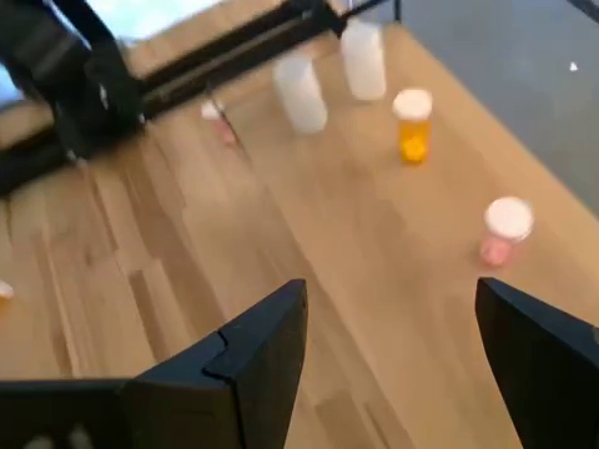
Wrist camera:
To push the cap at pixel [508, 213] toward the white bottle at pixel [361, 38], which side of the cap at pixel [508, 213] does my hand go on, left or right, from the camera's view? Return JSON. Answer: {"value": "right"}
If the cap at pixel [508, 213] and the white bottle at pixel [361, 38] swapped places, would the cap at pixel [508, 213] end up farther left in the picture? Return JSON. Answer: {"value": "yes"}
